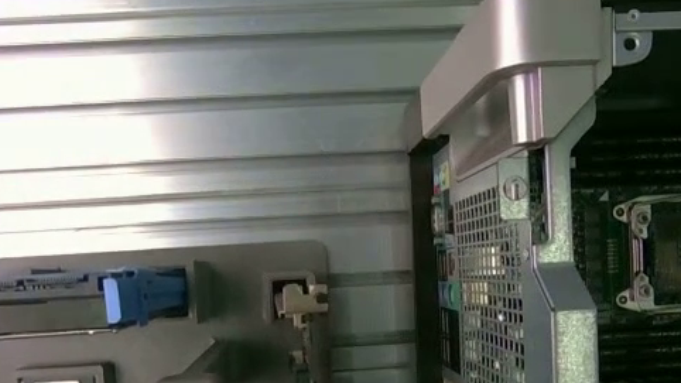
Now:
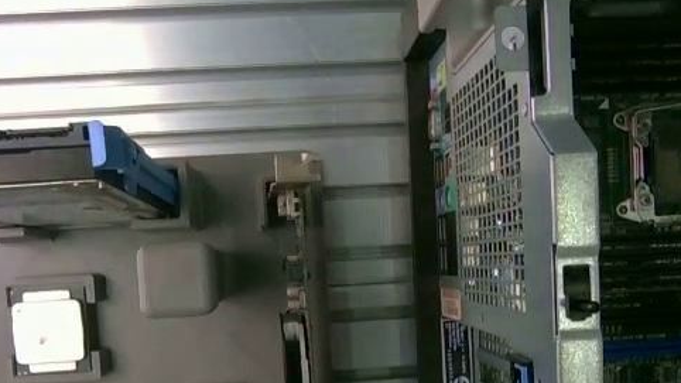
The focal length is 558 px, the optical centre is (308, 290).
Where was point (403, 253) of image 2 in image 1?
[406, 339]
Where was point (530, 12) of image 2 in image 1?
[532, 160]
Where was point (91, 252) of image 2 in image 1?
[100, 340]
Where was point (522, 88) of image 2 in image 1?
[523, 233]
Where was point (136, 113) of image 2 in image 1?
[145, 202]
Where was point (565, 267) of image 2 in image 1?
out of view
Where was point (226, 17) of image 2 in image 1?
[233, 109]
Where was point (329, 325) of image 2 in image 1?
out of view
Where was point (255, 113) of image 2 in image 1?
[261, 203]
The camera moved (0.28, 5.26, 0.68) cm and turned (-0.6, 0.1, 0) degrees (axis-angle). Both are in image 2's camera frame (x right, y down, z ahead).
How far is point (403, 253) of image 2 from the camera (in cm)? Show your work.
Same point in image 1: (406, 339)
Lens distortion: small
Corrected for the turn = (406, 339) rotated by (0.6, -0.1, 0) degrees = (405, 333)
Shift in y = 333 − 253 = 80 px
Pixels from centre = 333 − 290 = 43 px
Depth = (focal length × move down − pixels from centre × move ahead) / shift = (558 × 5.26 − 43 × 0.68) / 80 = (2935.08 − 29.24) / 80 = 2905.84 / 80 = 36.3 cm
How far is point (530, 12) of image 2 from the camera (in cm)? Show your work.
Same point in image 1: (532, 160)
Lens distortion: small
Corrected for the turn = (532, 160) rotated by (0.6, -0.1, 0) degrees = (531, 154)
Shift in y = 154 − 12 = 142 px
Pixels from centre = 154 − 290 = -136 px
Depth = (focal length × move down − pixels from centre × move ahead) / shift = (558 × 5.26 − (-136) × 0.68) / 142 = (2935.08 − (-92.48)) / 142 = 3027.56 / 142 = 21.3 cm
